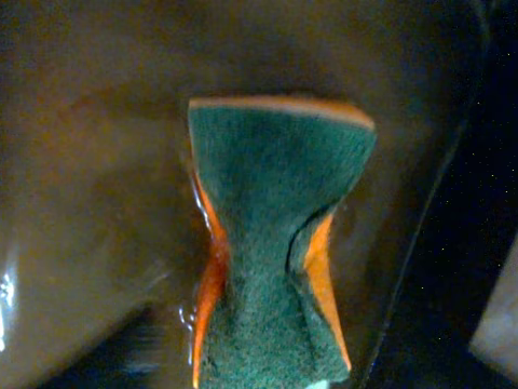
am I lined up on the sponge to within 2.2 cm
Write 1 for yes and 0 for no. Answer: 0
